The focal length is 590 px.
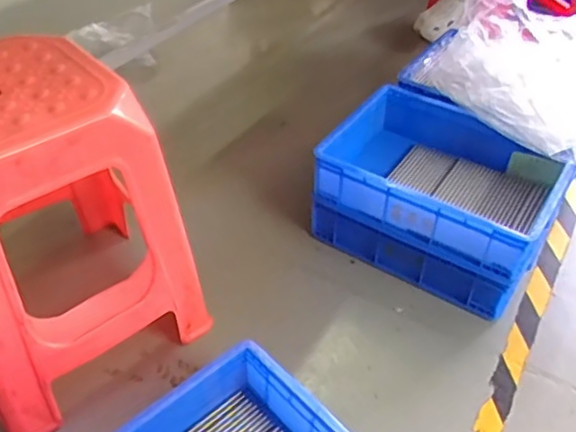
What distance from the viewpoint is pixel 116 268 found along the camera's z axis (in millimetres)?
1177

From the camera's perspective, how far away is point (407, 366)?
95.6 cm

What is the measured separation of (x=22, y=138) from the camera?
66.4 centimetres

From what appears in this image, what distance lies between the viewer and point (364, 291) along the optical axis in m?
1.06

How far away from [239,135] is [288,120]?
0.12 meters

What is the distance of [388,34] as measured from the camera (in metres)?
1.62

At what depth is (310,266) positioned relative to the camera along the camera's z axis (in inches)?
43.20

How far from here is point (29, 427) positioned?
2.736 ft

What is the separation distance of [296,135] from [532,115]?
0.52 metres

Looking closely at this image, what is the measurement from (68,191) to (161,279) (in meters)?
0.34

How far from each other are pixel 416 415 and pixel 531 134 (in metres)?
0.52

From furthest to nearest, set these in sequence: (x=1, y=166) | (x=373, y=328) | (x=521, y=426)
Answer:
(x=373, y=328) > (x=521, y=426) > (x=1, y=166)

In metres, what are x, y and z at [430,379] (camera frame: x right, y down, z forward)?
(0.227, 0.260, 0.941)

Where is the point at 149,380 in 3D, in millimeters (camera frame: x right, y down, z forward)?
(-222, 263, 943)

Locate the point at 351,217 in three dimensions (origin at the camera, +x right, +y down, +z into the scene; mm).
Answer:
(116, 2, 1076)

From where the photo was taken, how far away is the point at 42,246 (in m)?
1.23

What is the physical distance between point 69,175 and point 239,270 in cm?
49.1

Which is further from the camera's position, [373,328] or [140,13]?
[140,13]

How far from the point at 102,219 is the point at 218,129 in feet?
1.28

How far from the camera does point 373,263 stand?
111.7 centimetres

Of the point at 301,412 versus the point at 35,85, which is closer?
the point at 35,85

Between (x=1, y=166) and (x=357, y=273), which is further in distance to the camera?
(x=357, y=273)

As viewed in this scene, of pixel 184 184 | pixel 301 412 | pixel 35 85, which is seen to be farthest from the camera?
pixel 184 184
